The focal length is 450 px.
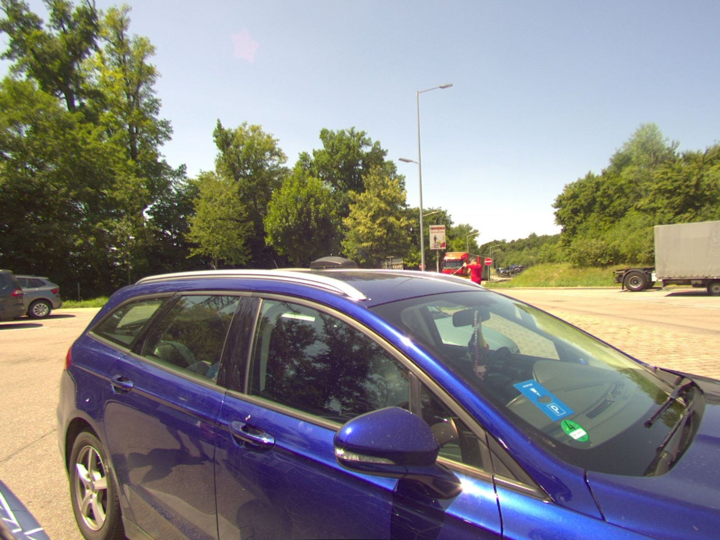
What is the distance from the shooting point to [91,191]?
83.2ft

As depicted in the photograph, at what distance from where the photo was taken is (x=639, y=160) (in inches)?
1686

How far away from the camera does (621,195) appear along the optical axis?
4818 cm

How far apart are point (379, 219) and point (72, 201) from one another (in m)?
16.8

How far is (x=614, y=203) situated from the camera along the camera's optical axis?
4521 cm

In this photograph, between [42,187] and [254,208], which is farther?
[254,208]

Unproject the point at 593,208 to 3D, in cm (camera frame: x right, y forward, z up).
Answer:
(2401, 4662, 618)

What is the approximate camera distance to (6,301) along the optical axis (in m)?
12.9

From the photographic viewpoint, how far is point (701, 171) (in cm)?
3473

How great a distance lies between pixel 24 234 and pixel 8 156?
243 inches

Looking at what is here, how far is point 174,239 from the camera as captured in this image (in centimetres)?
4121

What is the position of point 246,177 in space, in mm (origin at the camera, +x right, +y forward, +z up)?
(-12046, 47525, 9623)

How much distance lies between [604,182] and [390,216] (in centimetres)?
3347

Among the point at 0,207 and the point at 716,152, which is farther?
the point at 716,152

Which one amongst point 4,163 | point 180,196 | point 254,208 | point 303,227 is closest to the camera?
point 4,163

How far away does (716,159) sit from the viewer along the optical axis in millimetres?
41154

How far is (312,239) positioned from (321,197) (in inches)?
145

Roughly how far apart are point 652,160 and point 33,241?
50245mm

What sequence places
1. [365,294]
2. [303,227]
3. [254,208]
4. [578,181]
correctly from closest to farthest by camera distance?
[365,294]
[303,227]
[578,181]
[254,208]

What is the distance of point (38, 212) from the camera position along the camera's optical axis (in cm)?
2556

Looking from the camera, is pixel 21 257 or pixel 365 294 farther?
pixel 21 257

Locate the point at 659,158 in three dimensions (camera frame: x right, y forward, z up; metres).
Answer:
(27.94, 42.28, 10.15)

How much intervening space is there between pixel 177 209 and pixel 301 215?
38.8 ft
